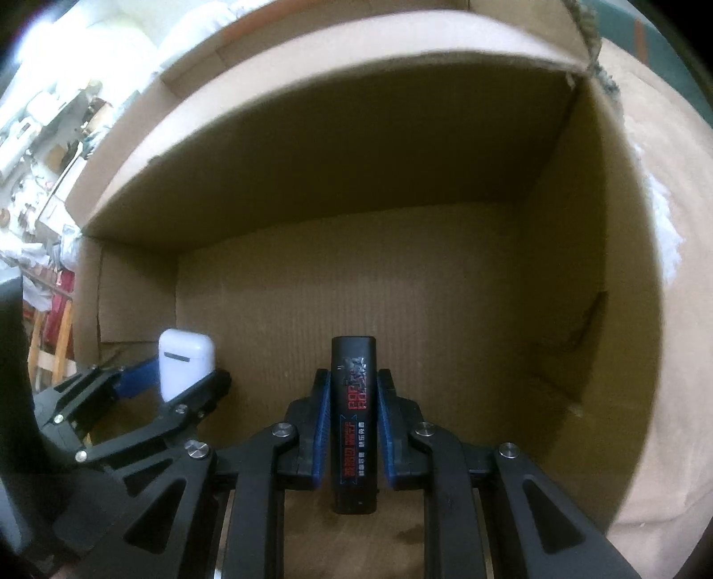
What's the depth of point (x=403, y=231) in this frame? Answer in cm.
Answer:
Roughly 15.3 cm.
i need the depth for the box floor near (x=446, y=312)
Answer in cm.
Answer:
14.4 cm or so.
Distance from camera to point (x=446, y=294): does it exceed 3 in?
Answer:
Yep.
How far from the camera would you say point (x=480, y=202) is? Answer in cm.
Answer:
It's 13.8 cm away.
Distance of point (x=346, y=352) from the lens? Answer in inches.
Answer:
That's 4.4 in.
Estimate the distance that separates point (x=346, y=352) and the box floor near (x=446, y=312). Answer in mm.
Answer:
About 64 mm apart.
